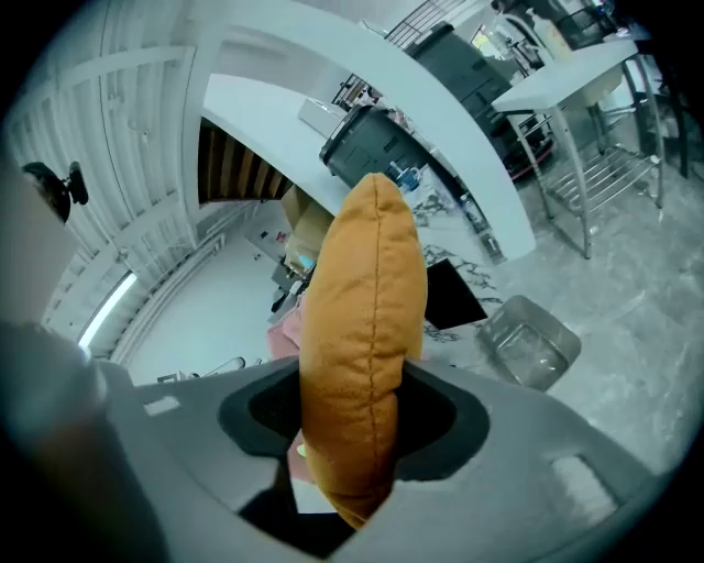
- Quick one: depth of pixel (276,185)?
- 2.48 m
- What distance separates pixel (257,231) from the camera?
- 3.66 m
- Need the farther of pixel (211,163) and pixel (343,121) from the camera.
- pixel (211,163)
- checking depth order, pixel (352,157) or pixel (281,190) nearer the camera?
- pixel (352,157)
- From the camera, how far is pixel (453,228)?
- 0.43 m
